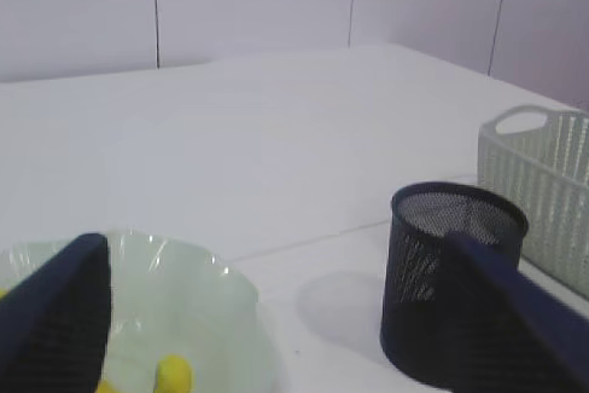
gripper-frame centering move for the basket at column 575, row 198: 22.8 centimetres to the right, 14.2 centimetres down.
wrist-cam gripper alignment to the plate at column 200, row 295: 4.6 centimetres to the left, 18.8 centimetres down.
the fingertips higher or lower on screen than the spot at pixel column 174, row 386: Higher.
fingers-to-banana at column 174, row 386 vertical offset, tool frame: 12.8 centimetres down.
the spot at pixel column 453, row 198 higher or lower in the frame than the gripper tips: Higher.
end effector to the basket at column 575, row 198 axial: 29.3 centimetres.
